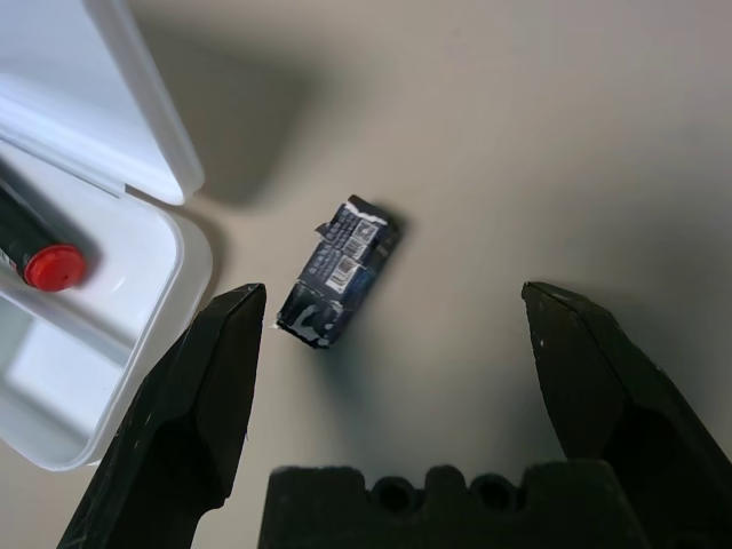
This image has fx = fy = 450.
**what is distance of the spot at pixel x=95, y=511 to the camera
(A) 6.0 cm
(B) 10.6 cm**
(A) 6.0 cm

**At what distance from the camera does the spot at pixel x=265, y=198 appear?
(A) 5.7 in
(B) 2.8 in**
(A) 5.7 in

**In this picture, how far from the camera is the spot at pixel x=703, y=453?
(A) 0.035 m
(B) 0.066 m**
(B) 0.066 m

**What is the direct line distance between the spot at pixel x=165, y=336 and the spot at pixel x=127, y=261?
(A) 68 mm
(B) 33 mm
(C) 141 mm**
(B) 33 mm

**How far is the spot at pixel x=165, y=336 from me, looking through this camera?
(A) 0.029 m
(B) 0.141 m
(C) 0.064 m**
(B) 0.141 m

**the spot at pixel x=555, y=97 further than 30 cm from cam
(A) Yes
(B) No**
(B) No

